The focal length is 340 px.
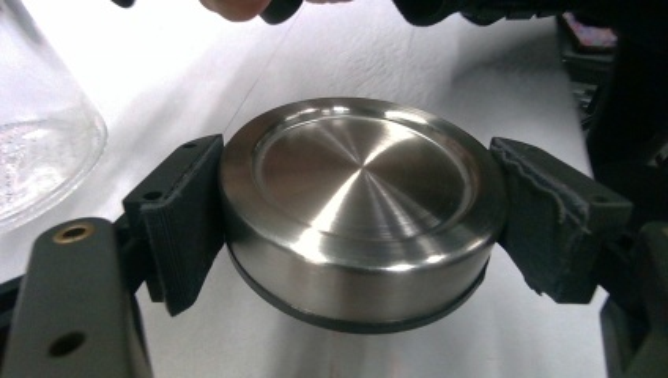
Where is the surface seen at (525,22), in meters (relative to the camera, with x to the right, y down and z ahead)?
(0.156, -0.134, 0.273)

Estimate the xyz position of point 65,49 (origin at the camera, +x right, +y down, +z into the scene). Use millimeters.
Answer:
(-194, -101, 246)

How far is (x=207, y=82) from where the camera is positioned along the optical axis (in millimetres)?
222

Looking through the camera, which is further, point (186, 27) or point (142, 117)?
point (186, 27)

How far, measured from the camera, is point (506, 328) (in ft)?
0.437

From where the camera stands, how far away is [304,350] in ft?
0.419

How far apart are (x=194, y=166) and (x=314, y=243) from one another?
0.120 feet

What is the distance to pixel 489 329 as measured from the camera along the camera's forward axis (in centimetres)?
13.3

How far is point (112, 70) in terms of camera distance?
23.1 cm

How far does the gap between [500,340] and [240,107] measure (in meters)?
0.179

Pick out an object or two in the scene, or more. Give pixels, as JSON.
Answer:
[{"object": "glass", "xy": [40, 142]}, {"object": "round steel lid", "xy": [363, 205]}]

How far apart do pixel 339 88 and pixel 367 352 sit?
15.4 centimetres

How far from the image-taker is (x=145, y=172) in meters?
0.180

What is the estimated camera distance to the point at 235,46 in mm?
247

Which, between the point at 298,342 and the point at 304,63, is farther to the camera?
the point at 304,63

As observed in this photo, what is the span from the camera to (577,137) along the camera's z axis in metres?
0.194

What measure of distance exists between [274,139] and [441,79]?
0.162m

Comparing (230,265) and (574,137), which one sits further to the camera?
(574,137)
